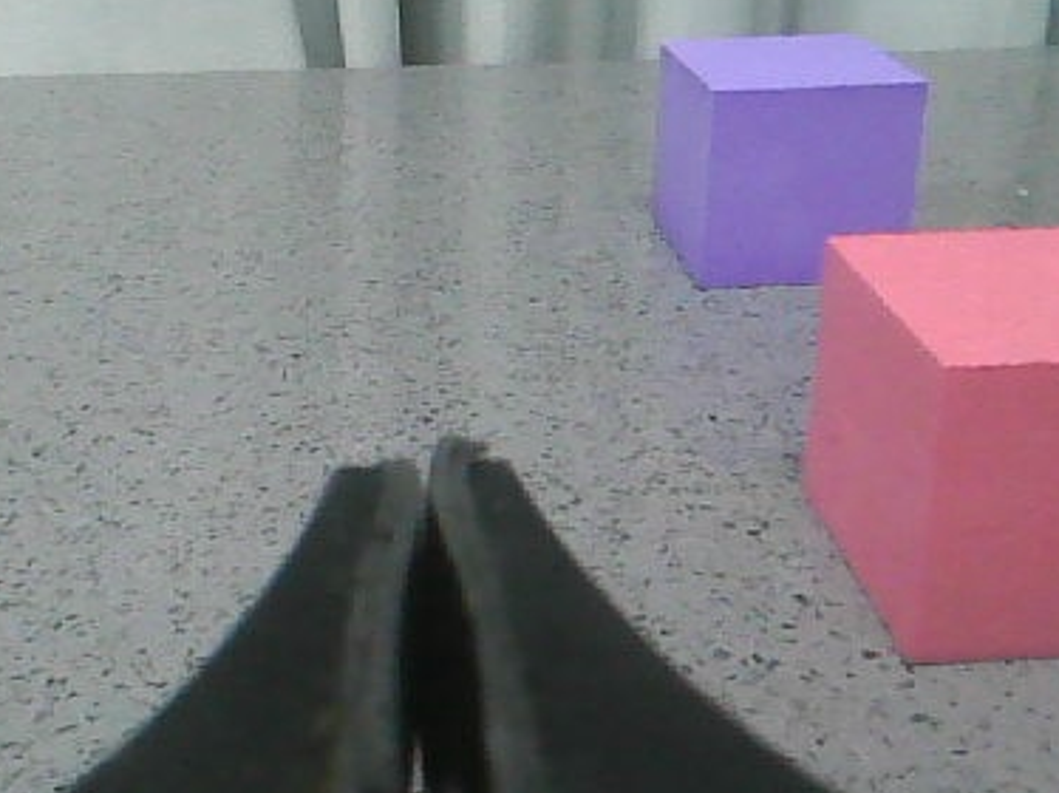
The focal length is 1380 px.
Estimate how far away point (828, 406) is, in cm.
28.2
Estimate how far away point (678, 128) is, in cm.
42.2
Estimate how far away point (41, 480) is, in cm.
30.9
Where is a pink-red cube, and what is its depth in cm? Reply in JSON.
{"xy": [1049, 420], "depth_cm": 23.0}
